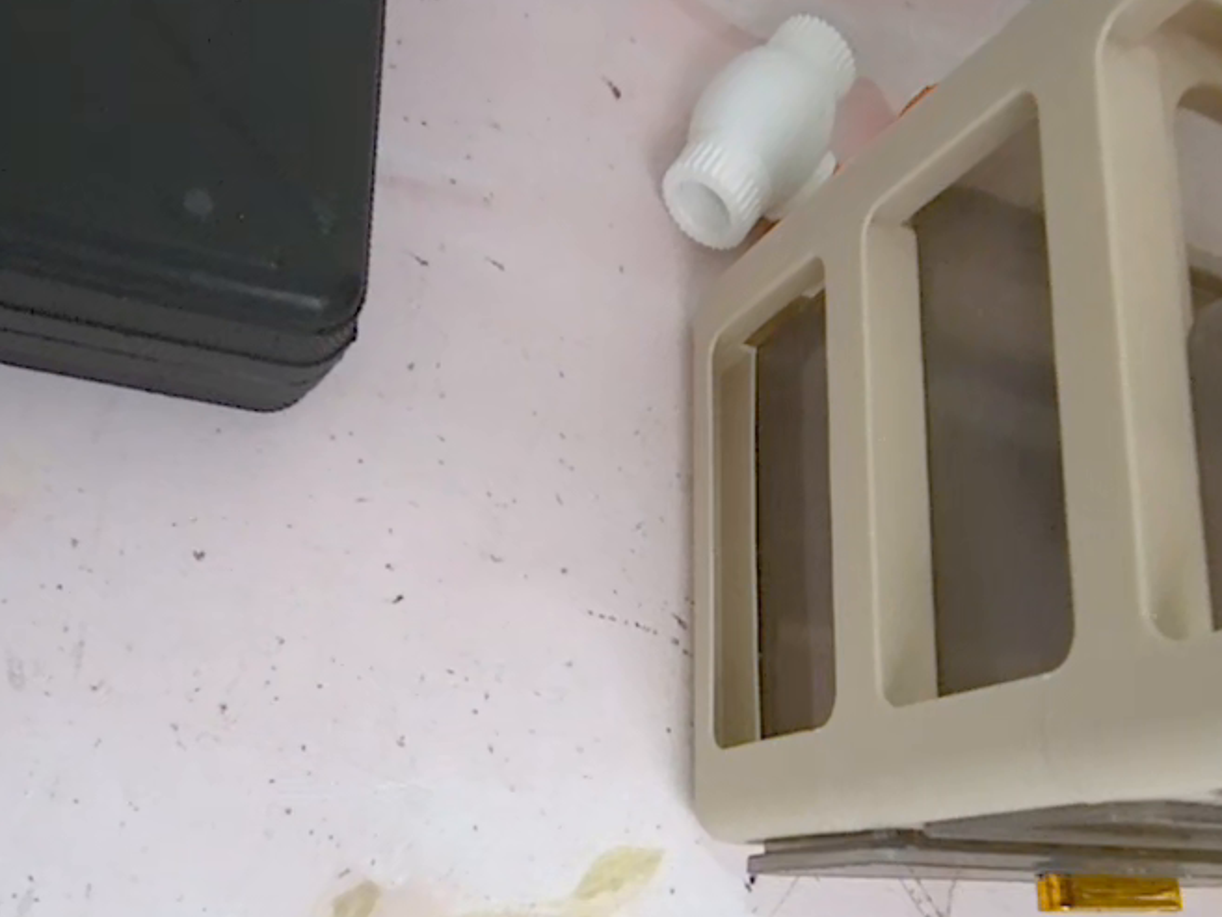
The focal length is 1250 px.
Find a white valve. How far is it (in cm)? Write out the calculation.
Location: (757, 159)
Edges: (667, 208), (853, 59)
Span in the image = √((853 − 667)² + (208 − 59)²) = 238 px
True span ≈ 7.5 cm
Distance = focal length × true span / span in the image = 1250 × 7.5 / 238 = 39.4 cm
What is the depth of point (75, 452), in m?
0.300
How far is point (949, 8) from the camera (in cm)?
48.2
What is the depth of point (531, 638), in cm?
34.7
